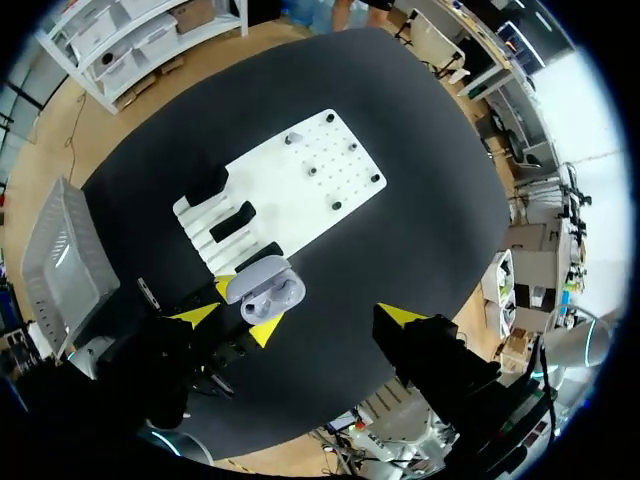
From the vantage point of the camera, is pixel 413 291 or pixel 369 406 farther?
pixel 369 406

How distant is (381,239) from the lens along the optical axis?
0.322 m

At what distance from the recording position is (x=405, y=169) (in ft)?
1.098

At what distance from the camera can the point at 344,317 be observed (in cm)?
30.9

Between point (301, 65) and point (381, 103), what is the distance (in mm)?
170

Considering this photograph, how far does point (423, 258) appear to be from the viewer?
337 millimetres

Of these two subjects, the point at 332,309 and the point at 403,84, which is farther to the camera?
the point at 403,84

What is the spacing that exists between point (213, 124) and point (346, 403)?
1.810 feet

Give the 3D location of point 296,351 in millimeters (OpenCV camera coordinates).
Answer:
(-17, 185, 294)

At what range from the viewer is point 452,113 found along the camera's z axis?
374 mm

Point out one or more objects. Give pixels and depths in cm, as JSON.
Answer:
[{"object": "case", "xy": [267, 288], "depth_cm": 13.8}]

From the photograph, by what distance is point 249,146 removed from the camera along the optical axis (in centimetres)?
29.0

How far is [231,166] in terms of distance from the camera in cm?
27.9

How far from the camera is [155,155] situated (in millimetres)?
263

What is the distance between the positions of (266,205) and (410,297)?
28.6 centimetres

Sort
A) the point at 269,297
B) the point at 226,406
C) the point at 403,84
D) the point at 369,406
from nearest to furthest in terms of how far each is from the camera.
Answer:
the point at 269,297
the point at 226,406
the point at 403,84
the point at 369,406

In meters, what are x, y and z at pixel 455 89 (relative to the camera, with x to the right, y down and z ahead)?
(1.510, -1.467, 1.364)
